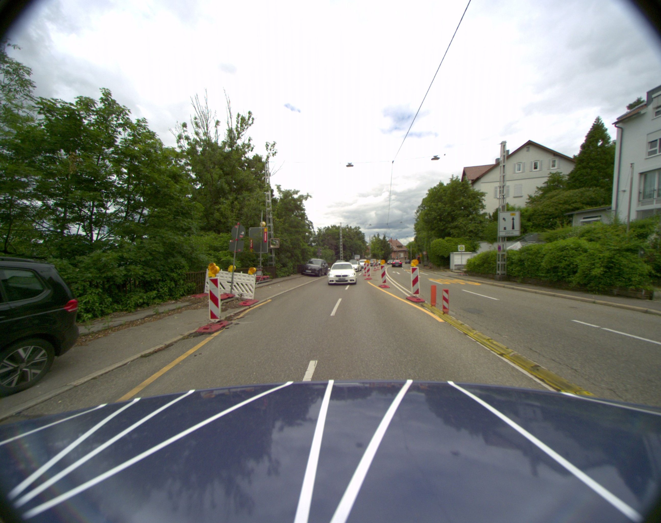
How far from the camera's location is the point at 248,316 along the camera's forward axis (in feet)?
24.5

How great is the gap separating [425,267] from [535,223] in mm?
17691

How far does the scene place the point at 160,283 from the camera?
25.3 ft

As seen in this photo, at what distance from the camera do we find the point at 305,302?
32.0 ft

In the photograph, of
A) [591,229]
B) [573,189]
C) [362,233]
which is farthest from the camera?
[362,233]

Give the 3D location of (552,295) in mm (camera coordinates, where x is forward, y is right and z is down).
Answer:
(10234, 9720, 1378)

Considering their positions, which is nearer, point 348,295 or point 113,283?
point 113,283

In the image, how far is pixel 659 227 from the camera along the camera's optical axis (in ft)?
38.1

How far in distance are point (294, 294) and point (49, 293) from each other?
9072mm

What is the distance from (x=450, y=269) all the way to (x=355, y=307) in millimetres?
26127

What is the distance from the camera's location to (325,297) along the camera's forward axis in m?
10.7

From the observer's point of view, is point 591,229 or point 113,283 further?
point 591,229

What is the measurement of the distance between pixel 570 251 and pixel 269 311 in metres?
13.7

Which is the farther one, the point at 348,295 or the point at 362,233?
the point at 362,233

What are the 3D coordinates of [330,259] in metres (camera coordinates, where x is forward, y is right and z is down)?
(43.46, -0.20, -0.94)

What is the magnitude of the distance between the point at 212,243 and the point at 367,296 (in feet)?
31.6

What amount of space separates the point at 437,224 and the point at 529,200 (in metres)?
15.4

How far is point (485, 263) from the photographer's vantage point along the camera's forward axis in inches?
725

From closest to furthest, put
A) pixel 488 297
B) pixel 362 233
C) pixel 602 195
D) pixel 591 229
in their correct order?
1. pixel 488 297
2. pixel 591 229
3. pixel 602 195
4. pixel 362 233

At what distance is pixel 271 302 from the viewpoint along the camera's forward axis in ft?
32.6

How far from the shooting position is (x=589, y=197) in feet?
81.8

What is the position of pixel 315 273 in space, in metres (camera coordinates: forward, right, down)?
(21.45, -1.53, 0.86)

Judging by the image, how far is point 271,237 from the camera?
71.5 feet
